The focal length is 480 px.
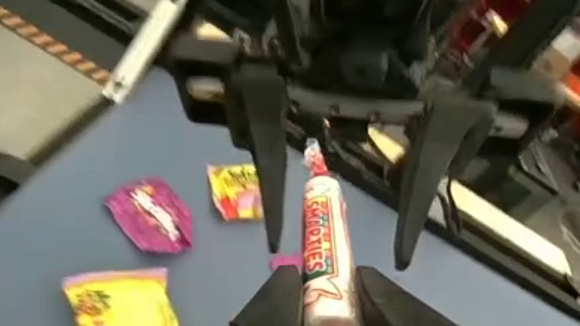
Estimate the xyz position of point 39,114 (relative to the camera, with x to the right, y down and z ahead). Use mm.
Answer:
(-797, -152, 1529)

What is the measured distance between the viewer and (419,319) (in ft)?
0.253

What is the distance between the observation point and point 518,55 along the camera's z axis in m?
0.522

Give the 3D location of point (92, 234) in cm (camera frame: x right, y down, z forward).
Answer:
(-15.9, 5.8, 38.0)

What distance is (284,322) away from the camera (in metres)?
0.074

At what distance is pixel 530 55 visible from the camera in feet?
1.698

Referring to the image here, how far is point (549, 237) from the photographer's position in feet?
10.016

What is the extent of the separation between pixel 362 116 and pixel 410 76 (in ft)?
0.096

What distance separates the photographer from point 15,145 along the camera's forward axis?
139.6 centimetres

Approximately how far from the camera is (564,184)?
393.9 centimetres

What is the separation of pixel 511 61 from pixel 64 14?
1.696 feet

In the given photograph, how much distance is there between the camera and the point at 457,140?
21.6 centimetres

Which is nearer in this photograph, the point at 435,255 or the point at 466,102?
the point at 466,102

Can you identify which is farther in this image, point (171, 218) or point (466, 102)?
point (171, 218)

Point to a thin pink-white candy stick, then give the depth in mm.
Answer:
[322,236], 112 mm

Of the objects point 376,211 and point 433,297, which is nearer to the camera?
point 433,297

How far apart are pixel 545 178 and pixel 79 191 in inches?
89.30

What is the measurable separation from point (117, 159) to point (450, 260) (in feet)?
1.427
